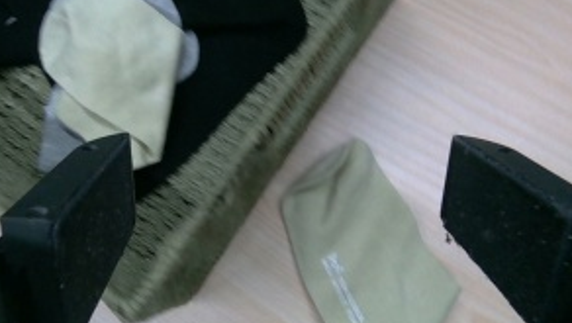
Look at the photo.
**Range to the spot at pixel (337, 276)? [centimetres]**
26.6

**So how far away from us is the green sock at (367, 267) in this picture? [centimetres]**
26.7

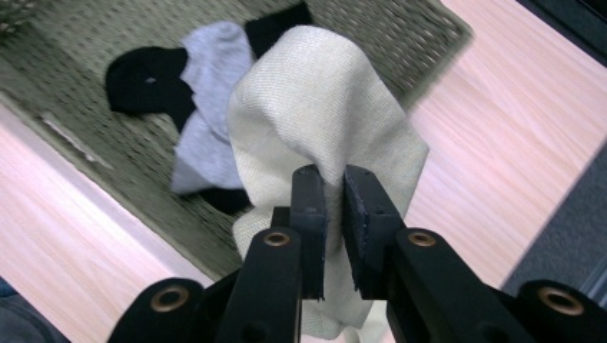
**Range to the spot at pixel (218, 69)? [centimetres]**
31.8

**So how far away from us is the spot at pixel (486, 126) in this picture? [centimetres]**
34.6

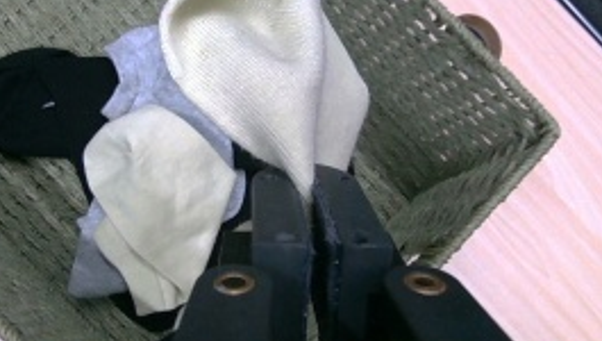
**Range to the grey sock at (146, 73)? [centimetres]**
31.1

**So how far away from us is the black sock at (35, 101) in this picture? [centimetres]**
30.6

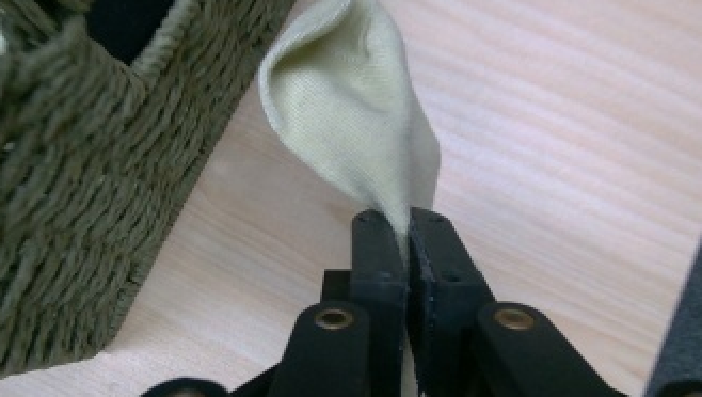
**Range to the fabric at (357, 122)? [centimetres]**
12.0

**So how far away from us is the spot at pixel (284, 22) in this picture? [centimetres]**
20.5

